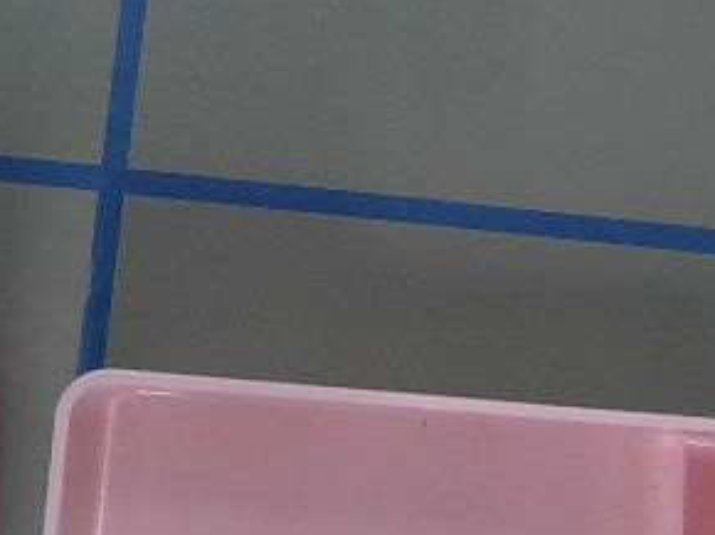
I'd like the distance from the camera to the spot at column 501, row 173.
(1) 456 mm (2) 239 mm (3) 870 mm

(1)

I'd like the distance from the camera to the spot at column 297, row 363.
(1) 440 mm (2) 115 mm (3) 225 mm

(1)

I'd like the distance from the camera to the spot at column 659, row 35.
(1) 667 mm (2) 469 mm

(2)

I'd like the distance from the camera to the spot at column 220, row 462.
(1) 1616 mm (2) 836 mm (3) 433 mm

(3)

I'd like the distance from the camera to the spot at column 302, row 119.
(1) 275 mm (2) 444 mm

(2)

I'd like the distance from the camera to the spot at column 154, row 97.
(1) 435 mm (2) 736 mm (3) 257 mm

(1)

